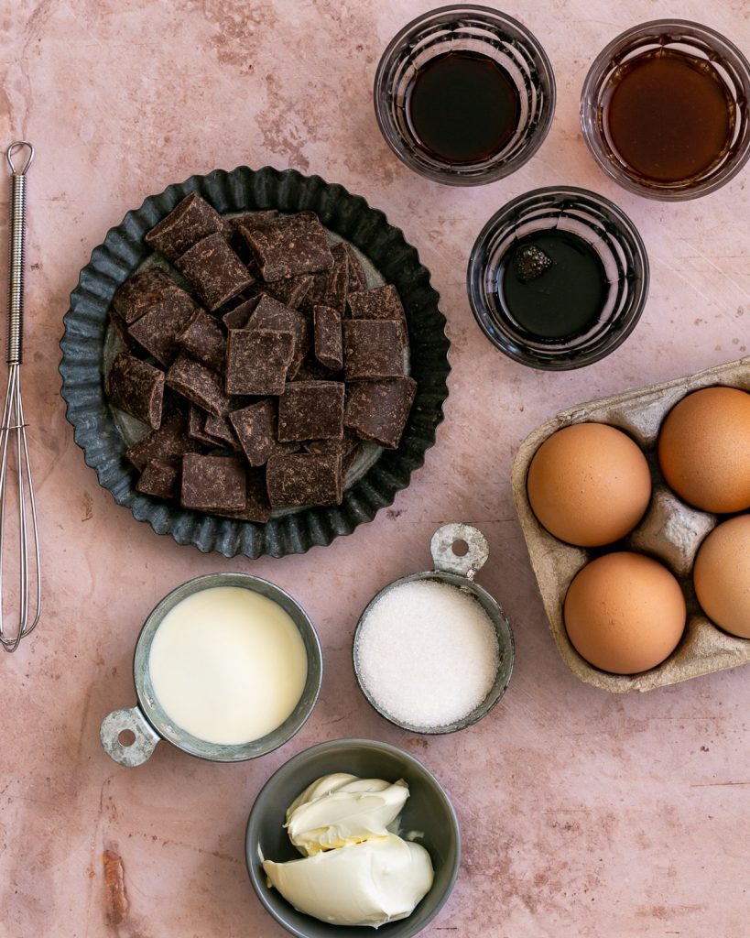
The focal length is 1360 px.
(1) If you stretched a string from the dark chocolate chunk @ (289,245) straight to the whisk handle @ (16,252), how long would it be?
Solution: 10.6 cm.
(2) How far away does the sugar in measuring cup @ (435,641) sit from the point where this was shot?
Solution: 50.5 cm.
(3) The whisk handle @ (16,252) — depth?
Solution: 51.6 cm.
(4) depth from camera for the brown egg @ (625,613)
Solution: 46.4 cm.
